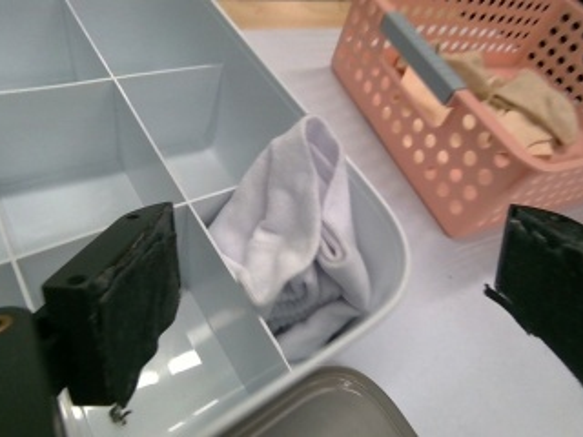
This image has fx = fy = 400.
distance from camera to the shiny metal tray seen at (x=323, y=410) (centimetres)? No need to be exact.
18
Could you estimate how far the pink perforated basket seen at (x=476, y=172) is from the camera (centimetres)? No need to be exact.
24
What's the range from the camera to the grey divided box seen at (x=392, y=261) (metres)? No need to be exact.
0.15
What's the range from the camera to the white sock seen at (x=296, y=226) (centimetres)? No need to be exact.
16
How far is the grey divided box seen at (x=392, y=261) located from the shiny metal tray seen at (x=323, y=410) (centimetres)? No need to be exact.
8
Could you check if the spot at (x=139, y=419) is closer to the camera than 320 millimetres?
yes
